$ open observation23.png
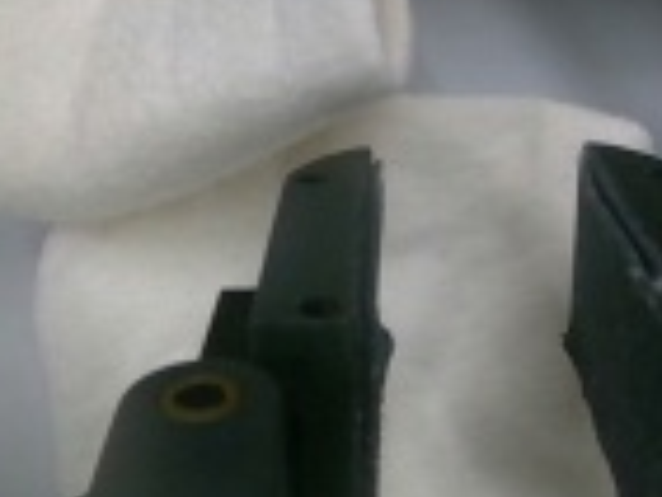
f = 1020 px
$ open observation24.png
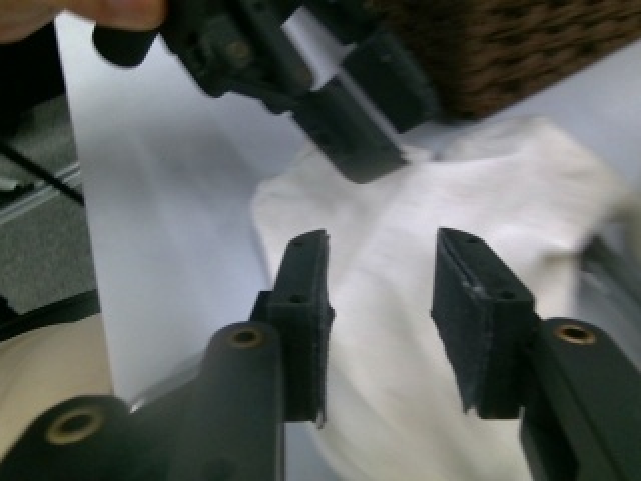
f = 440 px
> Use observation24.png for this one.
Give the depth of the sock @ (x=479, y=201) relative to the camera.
16.5 cm
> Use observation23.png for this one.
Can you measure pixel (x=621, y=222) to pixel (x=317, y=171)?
2.9 cm
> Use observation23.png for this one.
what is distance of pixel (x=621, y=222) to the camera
8.7 cm
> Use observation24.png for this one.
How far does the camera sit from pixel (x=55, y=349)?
30.8 cm
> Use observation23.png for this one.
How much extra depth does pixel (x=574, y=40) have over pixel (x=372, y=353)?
7.9 cm
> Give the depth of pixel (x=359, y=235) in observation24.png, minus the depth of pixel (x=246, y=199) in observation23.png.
3.9 cm
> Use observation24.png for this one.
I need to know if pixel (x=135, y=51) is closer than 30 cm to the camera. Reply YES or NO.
YES
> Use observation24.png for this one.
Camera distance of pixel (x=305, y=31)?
27.8 cm
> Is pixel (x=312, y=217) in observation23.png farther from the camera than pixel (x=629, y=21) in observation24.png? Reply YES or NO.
NO
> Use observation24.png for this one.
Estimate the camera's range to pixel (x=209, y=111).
25.7 cm
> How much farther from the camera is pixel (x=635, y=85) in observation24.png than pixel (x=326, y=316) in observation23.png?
12.1 cm
